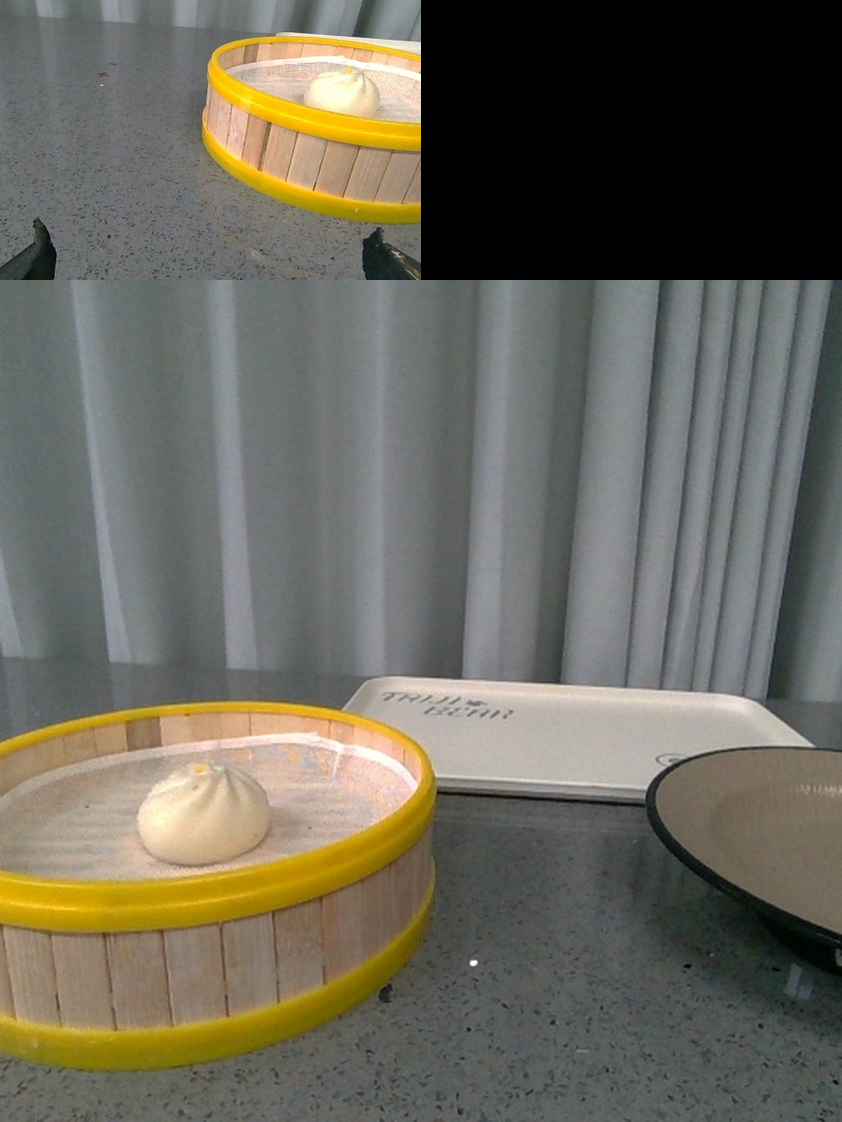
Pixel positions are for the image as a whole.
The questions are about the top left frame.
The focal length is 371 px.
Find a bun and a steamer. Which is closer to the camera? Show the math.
Bun: at (342, 91), depth ≈ 28.2 cm
Steamer: at (340, 134), depth ≈ 20.6 cm
Depths: 20.6 < 28.2
Closer to the camera: steamer
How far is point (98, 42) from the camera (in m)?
0.625
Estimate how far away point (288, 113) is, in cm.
21.7
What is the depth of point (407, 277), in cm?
8.2
